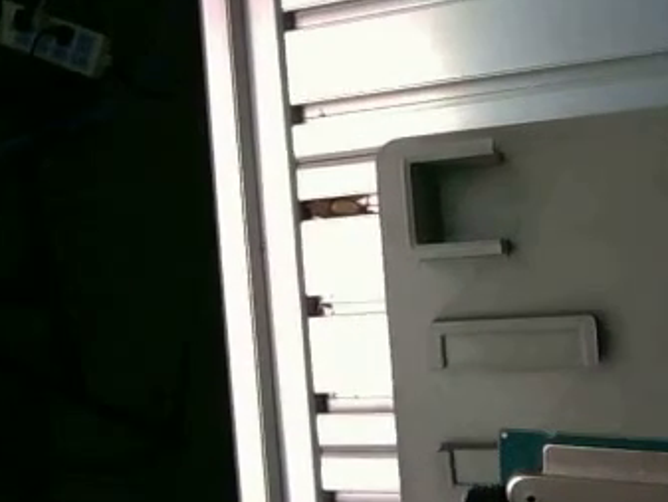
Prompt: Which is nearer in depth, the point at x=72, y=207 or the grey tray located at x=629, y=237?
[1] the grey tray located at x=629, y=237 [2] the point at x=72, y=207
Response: 1

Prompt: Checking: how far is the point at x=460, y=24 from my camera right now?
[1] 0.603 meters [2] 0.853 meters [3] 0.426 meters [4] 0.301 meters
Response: 4

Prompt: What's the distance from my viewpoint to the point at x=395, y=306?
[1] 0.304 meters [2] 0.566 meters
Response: 1

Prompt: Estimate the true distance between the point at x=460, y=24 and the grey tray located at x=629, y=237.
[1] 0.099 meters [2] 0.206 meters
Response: 1

